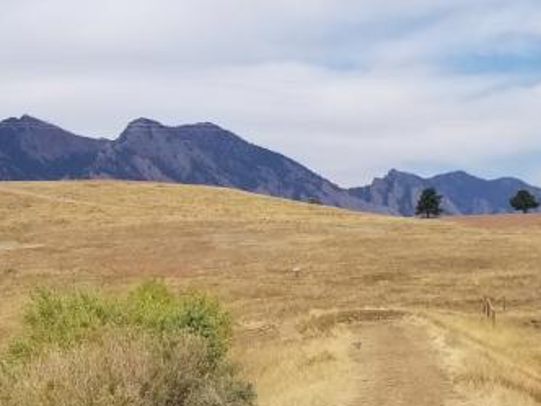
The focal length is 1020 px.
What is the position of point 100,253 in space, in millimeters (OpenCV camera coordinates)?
(-12525, 3734, 74406)

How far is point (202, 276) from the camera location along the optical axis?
6619 cm

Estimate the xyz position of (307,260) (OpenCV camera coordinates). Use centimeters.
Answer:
(251, 402, 7113)

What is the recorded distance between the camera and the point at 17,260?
74.4 m

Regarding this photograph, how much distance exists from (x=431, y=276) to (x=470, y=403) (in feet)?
146

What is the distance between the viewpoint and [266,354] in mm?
38200

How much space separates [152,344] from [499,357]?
1635 cm

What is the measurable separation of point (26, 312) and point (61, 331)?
3562mm

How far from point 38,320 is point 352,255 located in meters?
43.5

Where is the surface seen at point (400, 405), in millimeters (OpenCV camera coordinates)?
(2685, 4207, 21108)

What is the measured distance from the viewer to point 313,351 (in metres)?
34.3

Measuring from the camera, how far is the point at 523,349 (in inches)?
1633

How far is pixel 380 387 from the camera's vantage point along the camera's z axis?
24.4m

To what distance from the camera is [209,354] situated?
25.2 meters

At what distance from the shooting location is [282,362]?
3331 centimetres

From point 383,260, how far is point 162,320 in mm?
41721

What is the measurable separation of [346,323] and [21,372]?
91.3ft

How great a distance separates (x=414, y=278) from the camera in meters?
64.7
